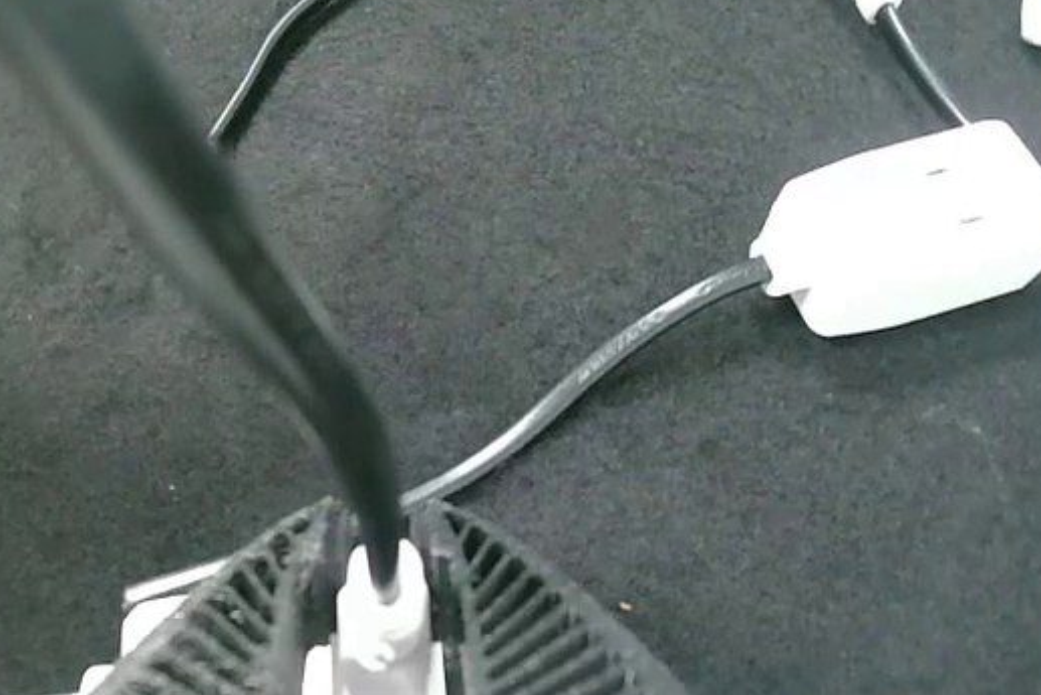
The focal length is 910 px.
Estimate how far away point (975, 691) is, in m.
0.149
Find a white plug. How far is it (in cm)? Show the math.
Location: (909, 232)
Edges: (890, 148), (938, 312)
Size in the image = sqrt((938 - 890)**2 + (312 - 148)**2) = 171 px
Physical size ~ 3.2 cm
Distance from the camera = focal length * physical size / size in the image = 910 * 3.2 / 171 = 17.0 cm
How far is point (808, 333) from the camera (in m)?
0.178
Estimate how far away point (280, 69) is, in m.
0.212
